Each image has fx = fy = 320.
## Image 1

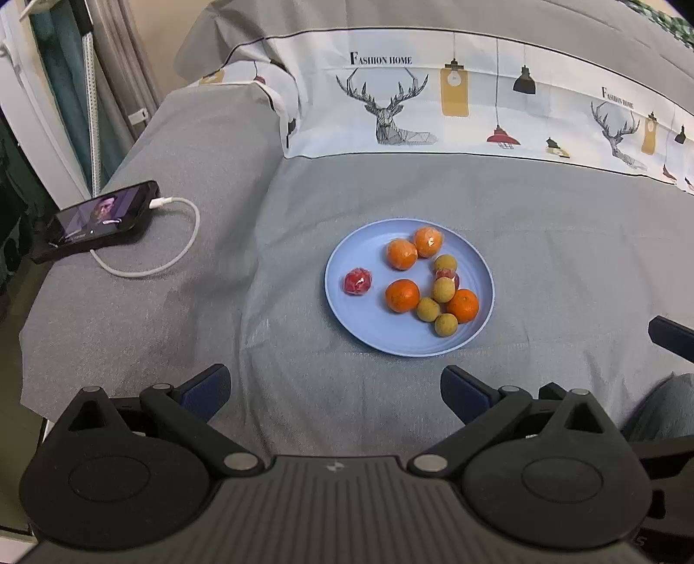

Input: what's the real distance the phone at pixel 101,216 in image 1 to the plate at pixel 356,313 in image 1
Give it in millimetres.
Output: 290 millimetres
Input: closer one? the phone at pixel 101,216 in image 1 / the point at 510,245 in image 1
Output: the phone at pixel 101,216 in image 1
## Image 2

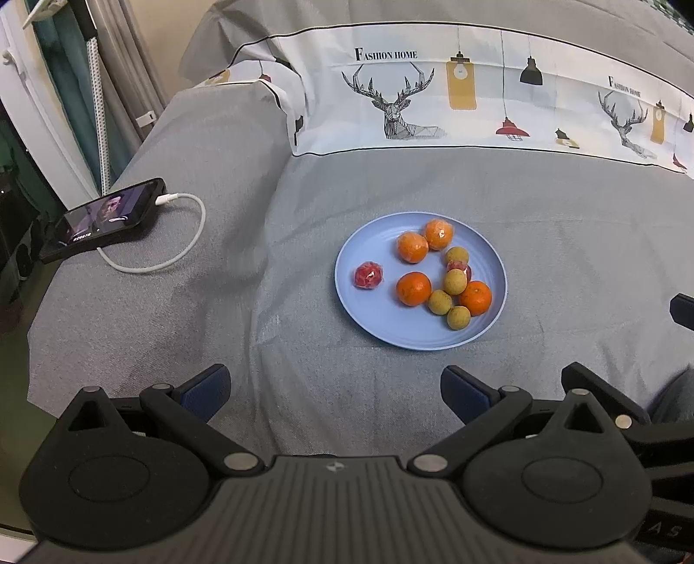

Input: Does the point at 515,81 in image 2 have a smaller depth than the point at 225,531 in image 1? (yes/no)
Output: no
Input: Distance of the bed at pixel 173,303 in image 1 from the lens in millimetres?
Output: 238 millimetres
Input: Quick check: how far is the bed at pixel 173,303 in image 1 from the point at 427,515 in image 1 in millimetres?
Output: 246 millimetres
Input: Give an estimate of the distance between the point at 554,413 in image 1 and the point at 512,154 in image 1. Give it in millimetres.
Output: 640 millimetres
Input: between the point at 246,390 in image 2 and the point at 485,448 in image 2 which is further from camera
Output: the point at 246,390 in image 2
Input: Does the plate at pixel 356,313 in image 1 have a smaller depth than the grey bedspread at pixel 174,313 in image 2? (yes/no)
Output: no
